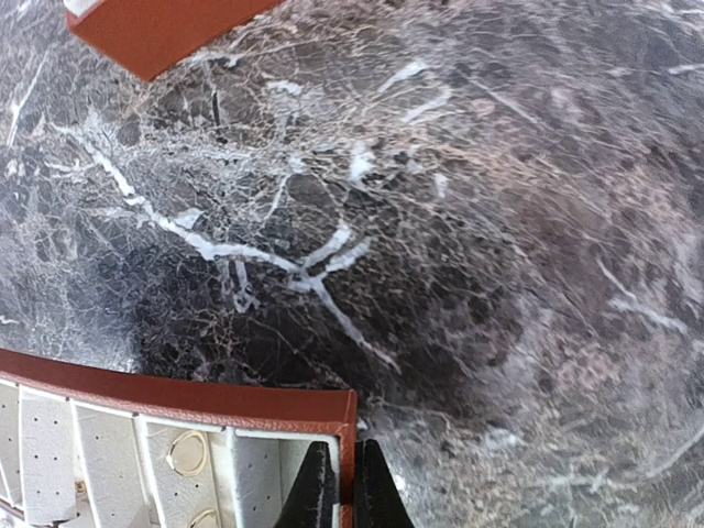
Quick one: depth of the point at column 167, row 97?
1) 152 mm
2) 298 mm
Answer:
1
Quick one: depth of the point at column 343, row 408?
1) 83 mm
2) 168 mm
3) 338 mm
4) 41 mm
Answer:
1
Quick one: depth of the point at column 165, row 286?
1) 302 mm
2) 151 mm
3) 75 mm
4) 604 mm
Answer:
2
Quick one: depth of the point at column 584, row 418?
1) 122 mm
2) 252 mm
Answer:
1
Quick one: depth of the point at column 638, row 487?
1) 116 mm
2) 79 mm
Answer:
1
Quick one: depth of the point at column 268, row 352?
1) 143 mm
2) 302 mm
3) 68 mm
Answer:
1
